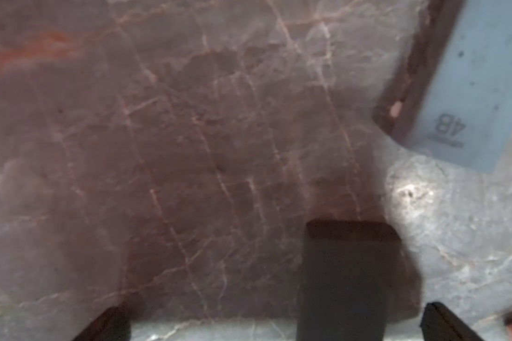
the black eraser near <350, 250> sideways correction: Right by 2.0 cm.
